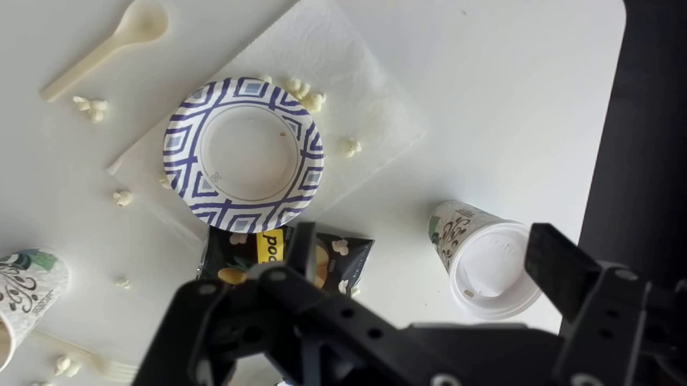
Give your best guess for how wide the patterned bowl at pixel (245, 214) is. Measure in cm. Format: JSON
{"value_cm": 14.6}
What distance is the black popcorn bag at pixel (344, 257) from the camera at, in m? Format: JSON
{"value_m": 0.421}
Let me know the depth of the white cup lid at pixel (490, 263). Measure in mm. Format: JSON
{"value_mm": 358}
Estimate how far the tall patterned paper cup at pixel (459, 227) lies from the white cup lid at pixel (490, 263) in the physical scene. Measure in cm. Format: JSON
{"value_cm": 4.2}
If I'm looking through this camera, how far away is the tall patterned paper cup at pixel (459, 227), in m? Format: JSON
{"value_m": 0.372}
